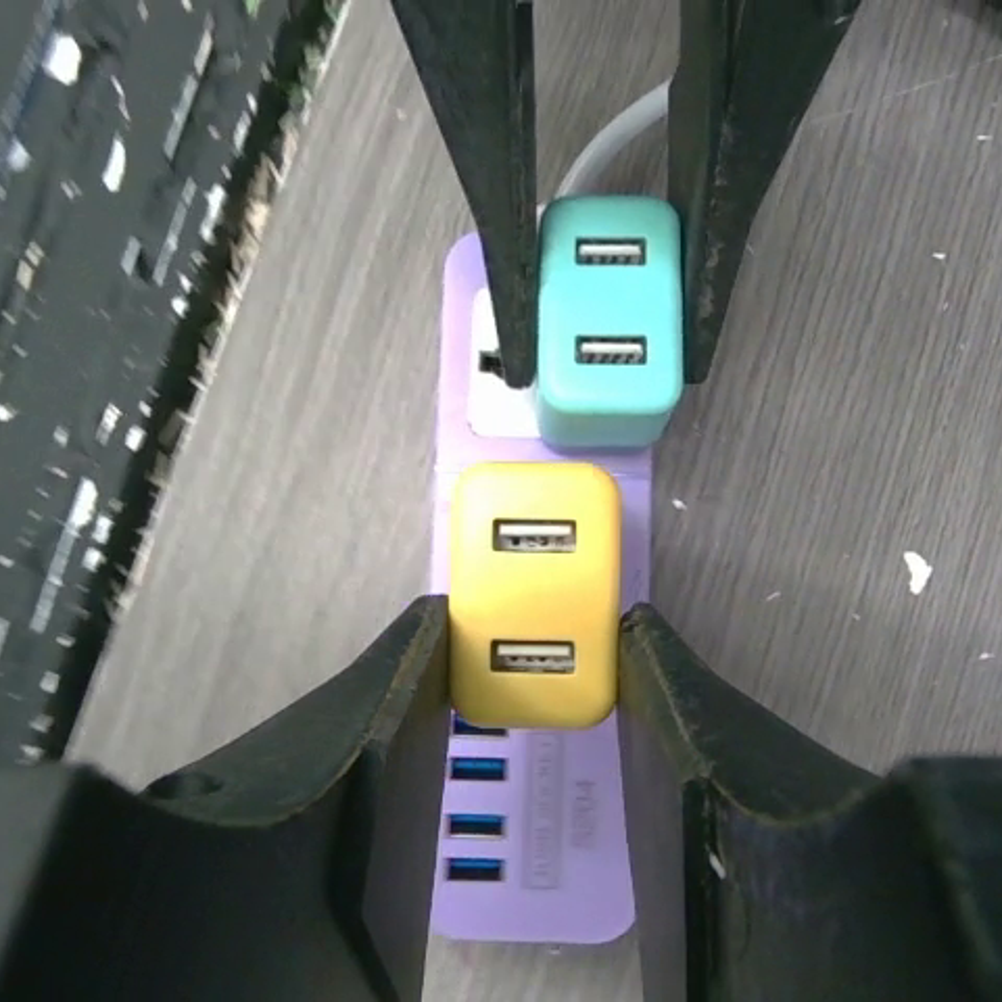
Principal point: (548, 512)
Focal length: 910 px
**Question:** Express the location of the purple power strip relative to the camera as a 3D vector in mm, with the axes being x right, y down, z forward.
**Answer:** (3, 83, 195)

